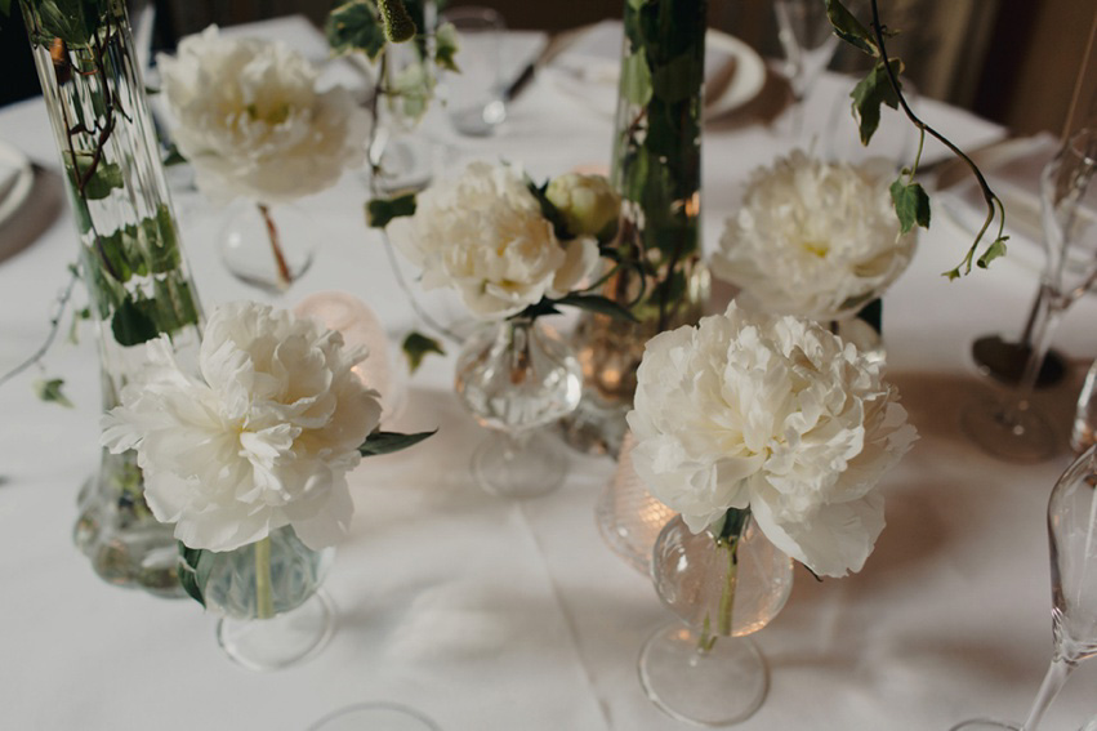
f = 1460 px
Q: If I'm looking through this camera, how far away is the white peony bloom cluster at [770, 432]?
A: around 66.1 cm
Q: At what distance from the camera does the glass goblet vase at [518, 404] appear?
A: around 86.2 cm
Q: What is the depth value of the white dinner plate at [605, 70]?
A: around 127.3 cm
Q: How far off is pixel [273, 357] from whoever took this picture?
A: around 68.3 cm
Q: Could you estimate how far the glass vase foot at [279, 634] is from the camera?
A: around 81.9 cm
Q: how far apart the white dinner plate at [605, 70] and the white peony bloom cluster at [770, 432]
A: around 67.9 cm
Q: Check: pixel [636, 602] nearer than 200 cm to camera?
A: yes
